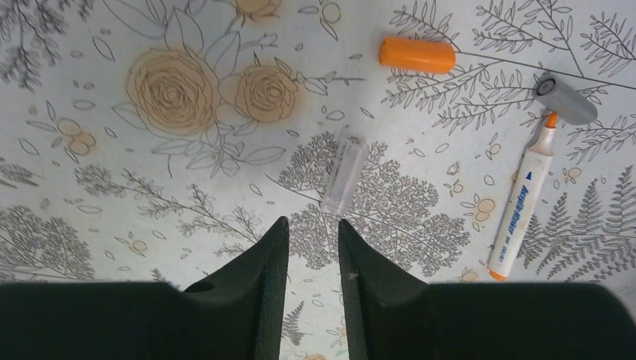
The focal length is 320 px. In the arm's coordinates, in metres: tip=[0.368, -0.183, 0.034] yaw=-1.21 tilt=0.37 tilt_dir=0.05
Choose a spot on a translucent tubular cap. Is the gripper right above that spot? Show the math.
Translucent tubular cap: at (352, 153)
Where the gripper would land: (309, 191)
Offset right in the image ~ 0.022 m
Offset up in the image ~ 0.022 m
Image right, in the arm's axes = (cos(yaw), sin(yaw)) = (cos(-1.21), sin(-1.21)) = (0.353, -0.936)
Image up, in the arm's axes = (-sin(yaw), cos(yaw)) = (0.936, 0.353)
Move = offset right * image right + offset up * image up = 0.022 * (0.353, -0.936) + 0.022 * (0.936, 0.353) = (0.028, -0.013) m
Target = tip + move = (0.368, -0.183) + (0.028, -0.013) = (0.396, -0.196) m
Length of the move = sqrt(0.028**2 + (-0.013)**2) = 0.031 m
Lined up (within 0.02 m)? 0.031 >= 0.02, so no
